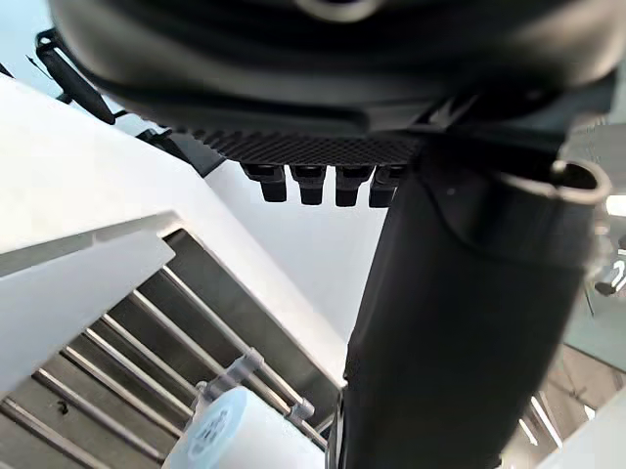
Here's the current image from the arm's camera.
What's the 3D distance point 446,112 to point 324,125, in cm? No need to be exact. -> about 2 cm
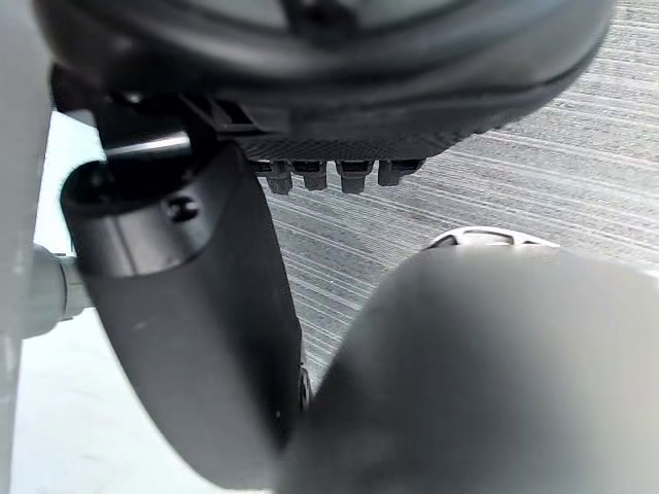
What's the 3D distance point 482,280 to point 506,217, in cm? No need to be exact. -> about 47 cm
